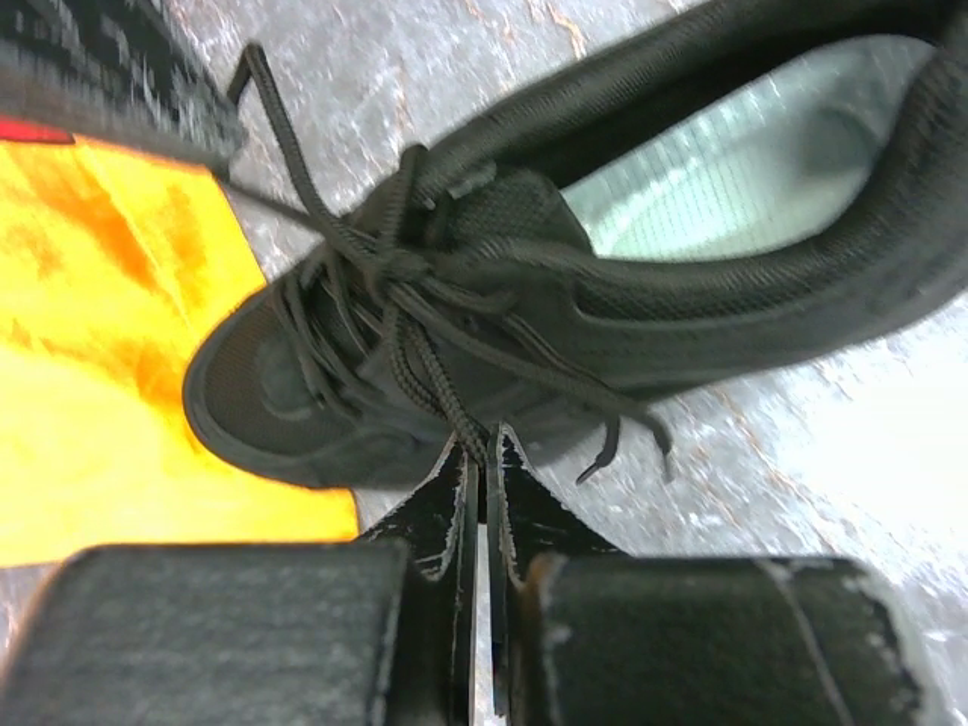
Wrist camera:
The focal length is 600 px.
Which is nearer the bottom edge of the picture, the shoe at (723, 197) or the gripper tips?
the gripper tips
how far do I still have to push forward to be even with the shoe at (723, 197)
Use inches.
2.3
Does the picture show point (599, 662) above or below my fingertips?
below
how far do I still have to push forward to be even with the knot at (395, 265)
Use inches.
0.4
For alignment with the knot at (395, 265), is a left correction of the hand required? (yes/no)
yes
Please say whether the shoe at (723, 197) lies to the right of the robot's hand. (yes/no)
yes
